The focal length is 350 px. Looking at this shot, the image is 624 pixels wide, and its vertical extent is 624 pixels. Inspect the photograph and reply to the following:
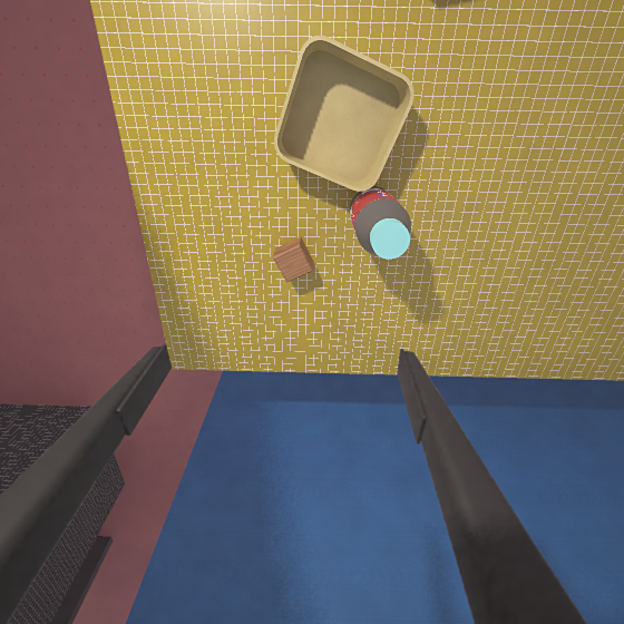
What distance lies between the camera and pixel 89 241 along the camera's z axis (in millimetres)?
1108

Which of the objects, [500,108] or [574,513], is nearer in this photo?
[500,108]

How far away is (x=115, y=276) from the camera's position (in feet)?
3.829

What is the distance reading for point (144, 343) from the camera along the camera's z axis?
4.255ft

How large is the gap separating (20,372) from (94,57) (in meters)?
1.185

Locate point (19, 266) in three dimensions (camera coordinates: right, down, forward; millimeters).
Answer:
(-978, -151, 1155)

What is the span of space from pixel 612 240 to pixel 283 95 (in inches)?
15.21

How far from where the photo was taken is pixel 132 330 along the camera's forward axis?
1.269 meters

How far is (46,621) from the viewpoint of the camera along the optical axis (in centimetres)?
120.1

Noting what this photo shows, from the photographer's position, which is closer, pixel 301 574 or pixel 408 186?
pixel 408 186

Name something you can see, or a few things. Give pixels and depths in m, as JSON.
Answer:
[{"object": "bottle", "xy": [380, 223], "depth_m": 0.274}, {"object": "tray", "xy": [341, 114], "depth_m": 0.328}, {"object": "cube", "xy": [293, 260], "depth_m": 0.368}]

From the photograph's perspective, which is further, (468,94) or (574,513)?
(574,513)

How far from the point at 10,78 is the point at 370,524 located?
52.18 inches

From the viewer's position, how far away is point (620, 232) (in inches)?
14.98

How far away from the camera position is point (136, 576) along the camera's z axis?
2.142 meters

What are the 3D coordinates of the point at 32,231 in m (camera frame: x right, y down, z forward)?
(-0.886, -0.256, 1.096)

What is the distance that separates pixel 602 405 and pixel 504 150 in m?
0.667

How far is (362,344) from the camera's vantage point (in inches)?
18.02
